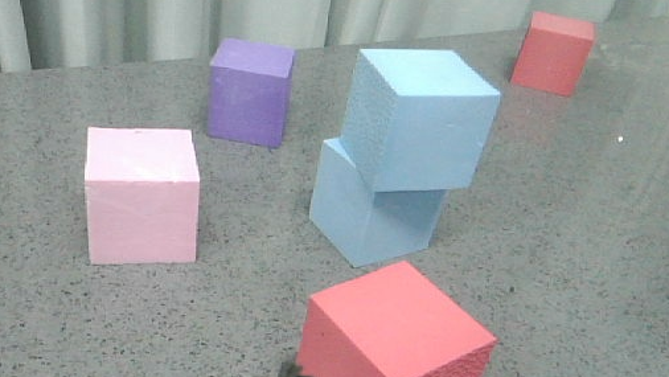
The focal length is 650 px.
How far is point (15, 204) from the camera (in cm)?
42.5
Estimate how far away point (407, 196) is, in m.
0.393
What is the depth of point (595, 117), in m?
0.638
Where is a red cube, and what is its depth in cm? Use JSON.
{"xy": [557, 41], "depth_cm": 64.9}
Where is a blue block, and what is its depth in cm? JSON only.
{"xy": [419, 117], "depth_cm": 34.3}
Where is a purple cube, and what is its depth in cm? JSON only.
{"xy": [251, 73], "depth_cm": 48.6}
